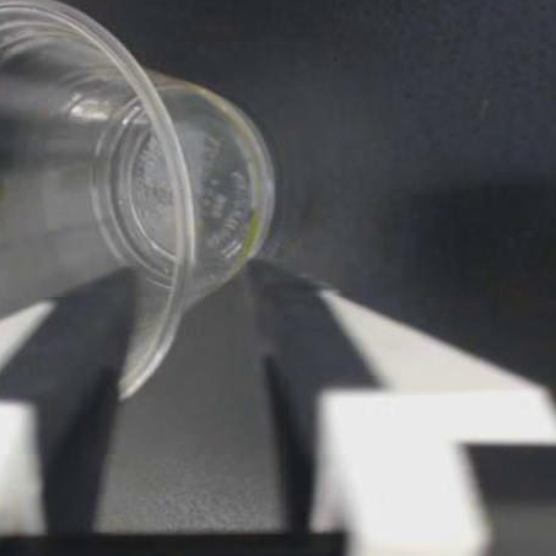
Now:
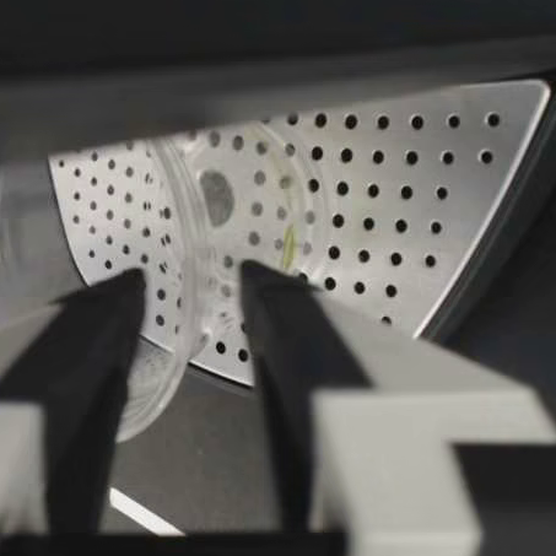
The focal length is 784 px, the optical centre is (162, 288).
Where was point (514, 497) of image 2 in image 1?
on the gripper
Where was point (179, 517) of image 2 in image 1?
out of view
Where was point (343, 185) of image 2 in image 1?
out of view
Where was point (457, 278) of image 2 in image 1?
out of view
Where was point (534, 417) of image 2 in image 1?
on the gripper
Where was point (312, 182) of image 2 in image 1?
out of view
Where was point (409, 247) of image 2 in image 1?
out of view
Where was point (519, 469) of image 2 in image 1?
on the gripper
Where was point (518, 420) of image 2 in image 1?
on the gripper
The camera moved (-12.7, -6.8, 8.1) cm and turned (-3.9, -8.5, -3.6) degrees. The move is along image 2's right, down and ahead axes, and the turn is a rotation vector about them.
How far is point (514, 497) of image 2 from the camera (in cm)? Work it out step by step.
Match in image 1: it moves with the camera, so can't triangulate
Estimated depth: about 5.3 cm
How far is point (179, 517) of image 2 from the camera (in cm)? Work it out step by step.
Match in image 1: out of view, so can't triangulate
Estimated depth: about 32.4 cm
